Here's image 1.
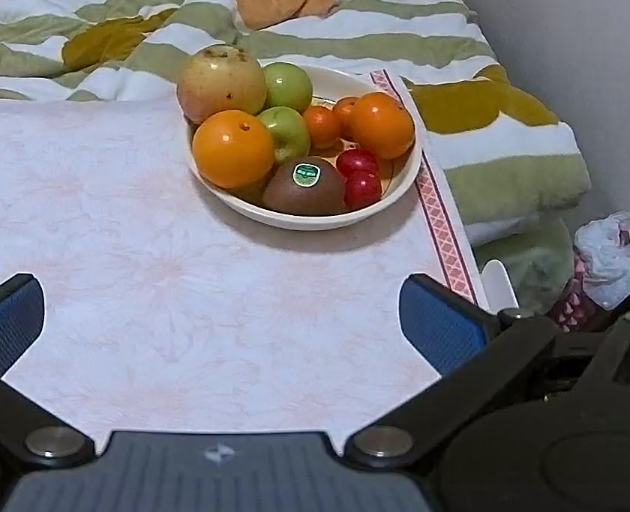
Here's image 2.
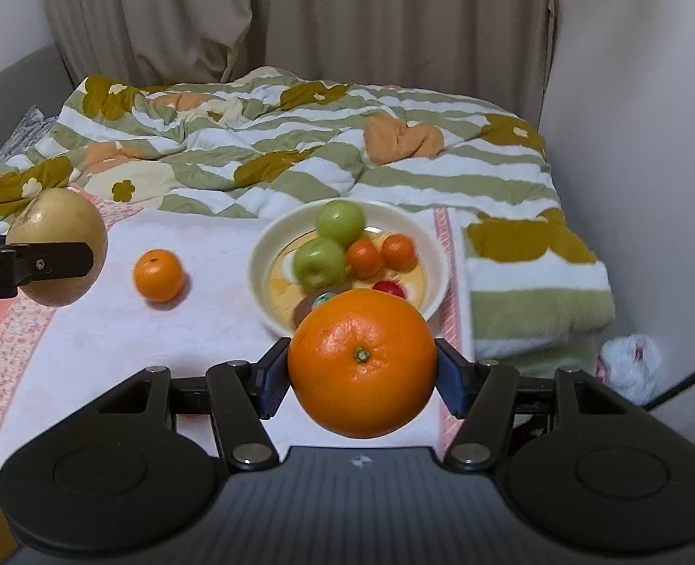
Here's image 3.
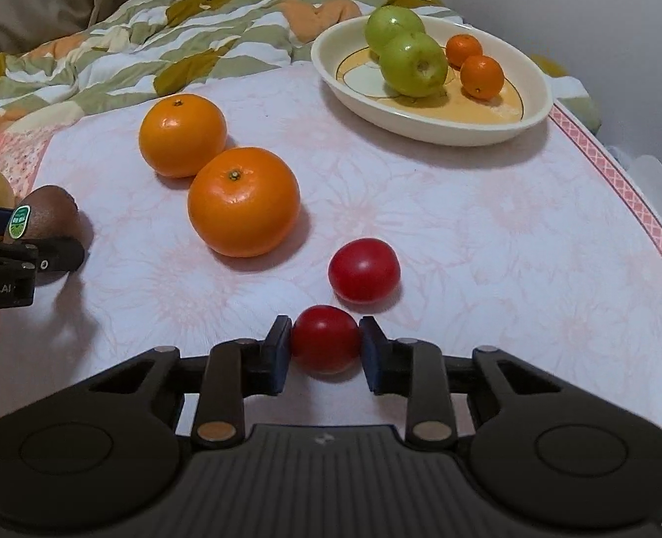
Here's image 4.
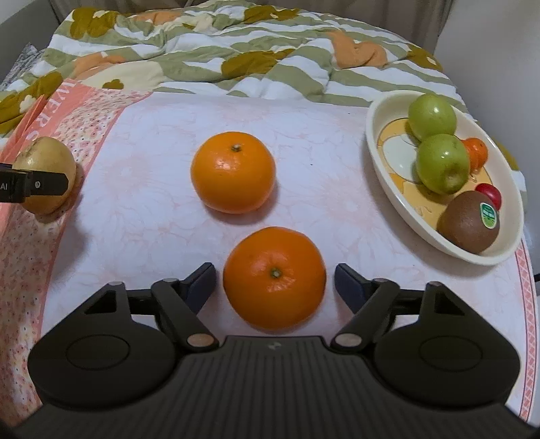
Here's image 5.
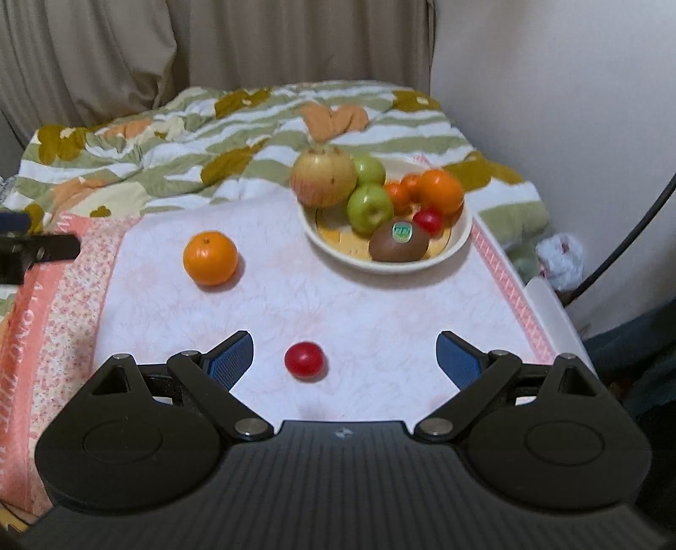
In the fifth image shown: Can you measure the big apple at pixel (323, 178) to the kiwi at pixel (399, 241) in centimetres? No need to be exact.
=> The actual distance between the big apple at pixel (323, 178) and the kiwi at pixel (399, 241) is close to 10 centimeters.
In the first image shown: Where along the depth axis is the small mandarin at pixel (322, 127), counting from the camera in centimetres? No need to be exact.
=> The small mandarin at pixel (322, 127) has a depth from the camera of 47 centimeters.
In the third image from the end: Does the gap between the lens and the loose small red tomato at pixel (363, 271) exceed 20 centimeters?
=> no
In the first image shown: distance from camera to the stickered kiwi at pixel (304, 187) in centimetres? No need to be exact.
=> The depth of the stickered kiwi at pixel (304, 187) is 40 centimeters.
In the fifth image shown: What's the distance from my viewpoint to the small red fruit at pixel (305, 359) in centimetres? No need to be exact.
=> From the lens, the small red fruit at pixel (305, 359) is about 25 centimeters away.
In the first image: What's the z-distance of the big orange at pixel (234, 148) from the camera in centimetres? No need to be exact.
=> In camera coordinates, the big orange at pixel (234, 148) has a depth of 39 centimeters.
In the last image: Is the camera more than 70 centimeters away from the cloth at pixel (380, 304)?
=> no
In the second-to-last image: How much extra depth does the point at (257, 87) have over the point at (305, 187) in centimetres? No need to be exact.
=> Depth-wise, the point at (257, 87) exceeds the point at (305, 187) by 29 centimeters.
